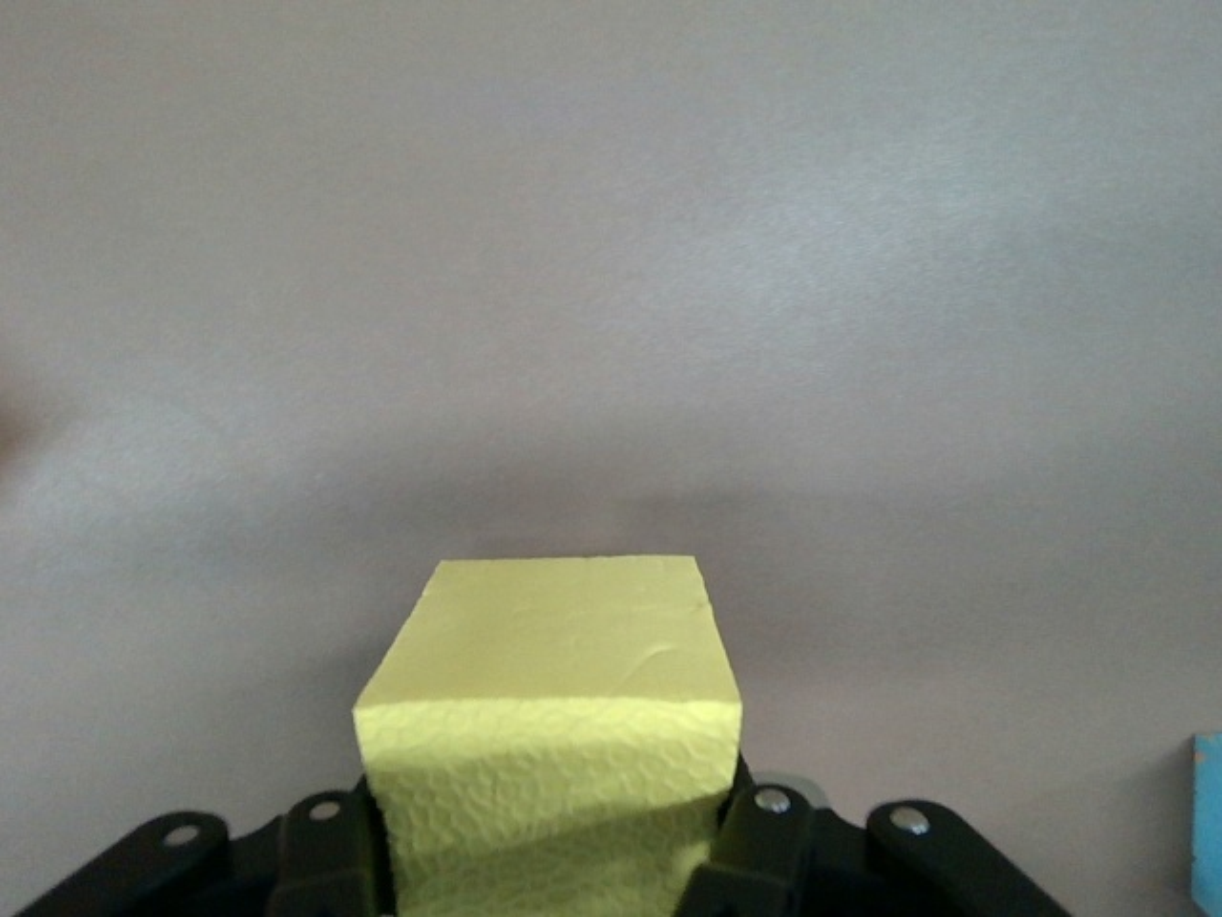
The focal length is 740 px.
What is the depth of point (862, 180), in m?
0.220
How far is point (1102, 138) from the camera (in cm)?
21.7
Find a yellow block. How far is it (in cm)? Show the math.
Pixel: (548, 715)
Edge pixels: (358, 736), (737, 736)
Apparent size = 737 - 358 = 379 px
Actual size ≈ 5.9 cm
Distance = focal length * actual size / apparent size = 740 * 5.9 / 379 = 11.5 cm
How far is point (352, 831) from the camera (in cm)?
10.9
